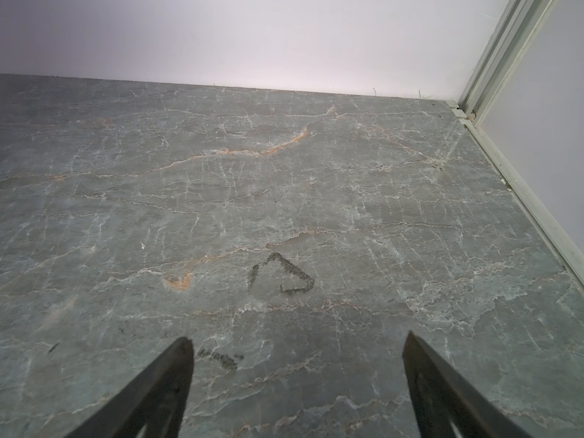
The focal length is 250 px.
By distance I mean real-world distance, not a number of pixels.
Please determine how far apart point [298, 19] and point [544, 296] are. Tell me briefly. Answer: I'd say 393 mm.
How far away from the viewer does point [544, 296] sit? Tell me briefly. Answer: Point [544, 296] sits about 180 mm away.
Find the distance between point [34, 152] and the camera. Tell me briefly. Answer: Somewhere near 273 mm.
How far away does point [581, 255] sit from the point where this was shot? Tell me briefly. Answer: 203 mm.
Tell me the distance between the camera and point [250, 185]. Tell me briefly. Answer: 247 mm from the camera.
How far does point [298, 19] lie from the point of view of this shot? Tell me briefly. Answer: Around 336 mm.
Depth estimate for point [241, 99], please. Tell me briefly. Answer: 360 mm, roughly.
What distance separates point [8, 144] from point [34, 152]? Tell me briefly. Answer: roughly 41 mm
